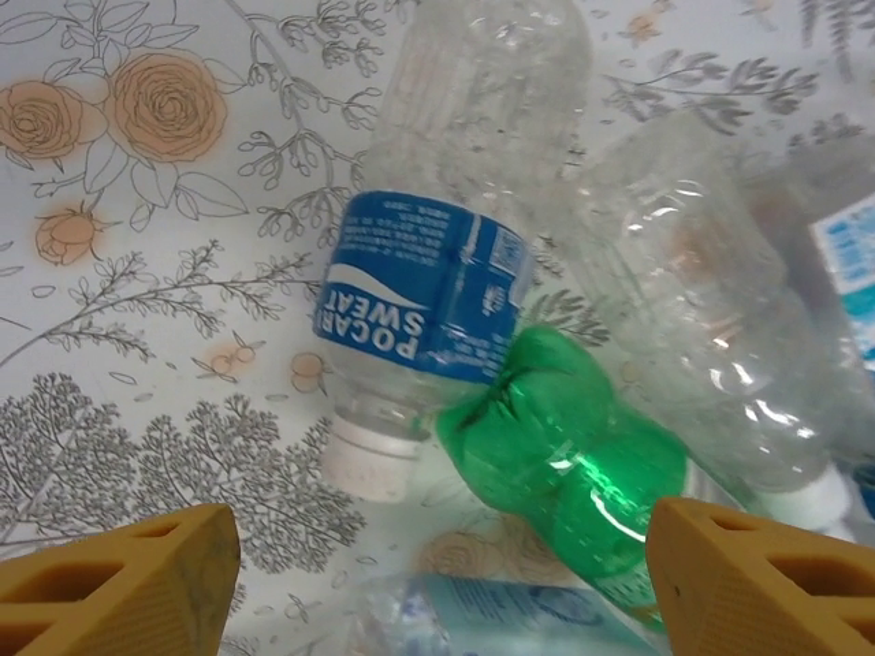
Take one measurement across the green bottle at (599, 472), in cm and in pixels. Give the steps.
Actual span ≈ 5.4 cm
Endpoints: (539, 536), (649, 421)
Span in the image = sqrt((649 - 539)^2 + (536 - 421)^2) = 159 px
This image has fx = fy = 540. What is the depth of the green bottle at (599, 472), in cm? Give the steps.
Distance = focal length * actual span / span in the image = 540 * 5.4 / 159 = 18.3 cm
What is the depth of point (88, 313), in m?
0.186
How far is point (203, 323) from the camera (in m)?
0.194
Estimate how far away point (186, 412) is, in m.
0.194
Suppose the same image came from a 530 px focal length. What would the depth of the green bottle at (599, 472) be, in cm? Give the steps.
Distance = focal length * actual span / span in the image = 530 * 5.4 / 159 = 18.0 cm
